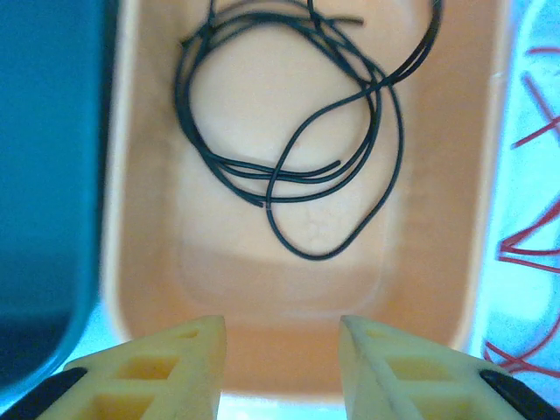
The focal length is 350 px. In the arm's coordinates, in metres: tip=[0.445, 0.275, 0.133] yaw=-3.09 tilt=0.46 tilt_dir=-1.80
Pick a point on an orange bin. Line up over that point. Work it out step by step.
Orange bin: at (149, 227)
Going straight down, the gripper lands at: (257, 260)
Offset right in the picture ≈ -0.057 m
Offset up in the picture ≈ 0.022 m
Picture right, in the arm's axes = (cos(yaw), sin(yaw)) = (cos(-3.09), sin(-3.09)) = (-0.999, -0.052)
Picture up, in the arm's axes = (-sin(yaw), cos(yaw)) = (0.052, -0.999)
Move = offset right × picture right + offset up × picture up = -0.057 × (-0.999, -0.052) + 0.022 × (0.052, -0.999) = (0.058, -0.019) m
Goal = tip + move = (0.445, 0.275) + (0.058, -0.019) = (0.503, 0.256) m
Distance to move = √(0.058² + (-0.019)²) = 0.061 m
Lined up before the move (within 0.02 m)? 0.061 ≥ 0.02, so no
